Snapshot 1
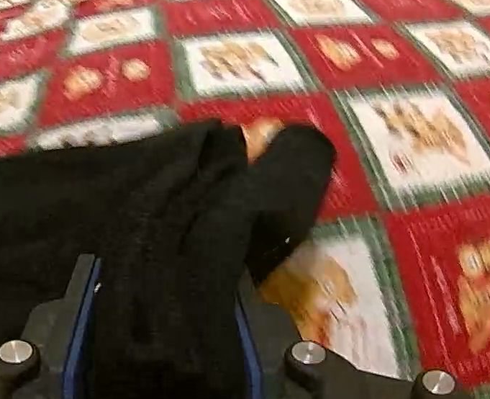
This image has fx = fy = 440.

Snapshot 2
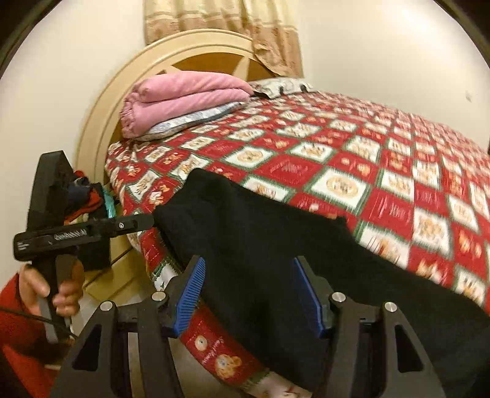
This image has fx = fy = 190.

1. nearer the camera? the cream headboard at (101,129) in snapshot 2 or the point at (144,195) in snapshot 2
point at (144,195) in snapshot 2
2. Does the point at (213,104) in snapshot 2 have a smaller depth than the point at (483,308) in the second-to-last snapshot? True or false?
false
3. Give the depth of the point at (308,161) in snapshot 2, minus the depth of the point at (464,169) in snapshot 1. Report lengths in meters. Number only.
0.100
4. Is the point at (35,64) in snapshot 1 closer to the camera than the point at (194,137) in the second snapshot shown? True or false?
true
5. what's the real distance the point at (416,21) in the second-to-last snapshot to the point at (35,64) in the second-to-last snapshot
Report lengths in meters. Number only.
0.346
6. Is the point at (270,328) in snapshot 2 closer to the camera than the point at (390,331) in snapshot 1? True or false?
true
